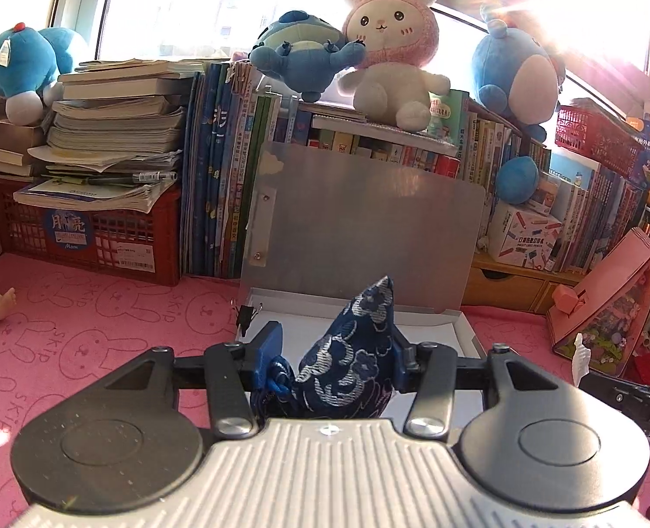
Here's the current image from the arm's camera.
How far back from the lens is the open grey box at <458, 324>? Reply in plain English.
I'd estimate 43 centimeters.
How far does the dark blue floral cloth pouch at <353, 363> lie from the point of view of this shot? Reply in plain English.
It's roughly 11 centimeters from the lens.
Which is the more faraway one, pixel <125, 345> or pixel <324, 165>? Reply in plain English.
Probably pixel <324, 165>.
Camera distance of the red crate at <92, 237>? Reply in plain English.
That's 38 centimeters.
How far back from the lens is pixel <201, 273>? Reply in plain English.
Roughly 44 centimeters from the viewpoint.
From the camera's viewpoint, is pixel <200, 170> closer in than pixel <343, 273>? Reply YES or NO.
YES
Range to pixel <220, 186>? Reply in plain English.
38 centimeters, roughly.
